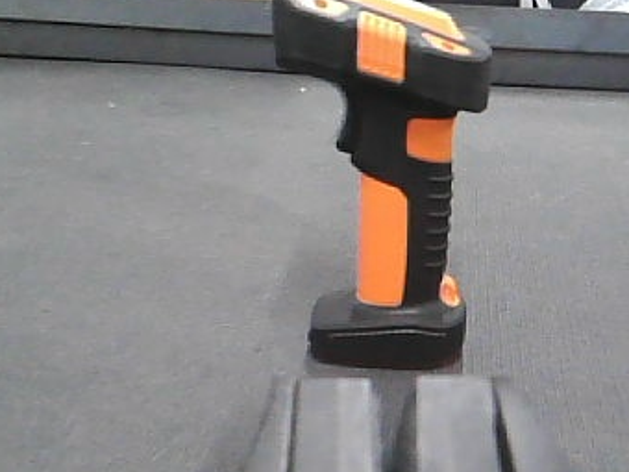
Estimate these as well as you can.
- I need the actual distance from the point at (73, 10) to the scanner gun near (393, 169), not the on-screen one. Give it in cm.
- 72.2 centimeters.
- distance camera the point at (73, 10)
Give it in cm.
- 104.0 centimeters.
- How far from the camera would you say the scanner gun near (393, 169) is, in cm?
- 42.4 centimeters.
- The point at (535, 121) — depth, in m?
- 0.853 meters.
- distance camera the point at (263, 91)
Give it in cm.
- 94.4 centimeters.
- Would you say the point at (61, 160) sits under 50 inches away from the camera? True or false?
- True.
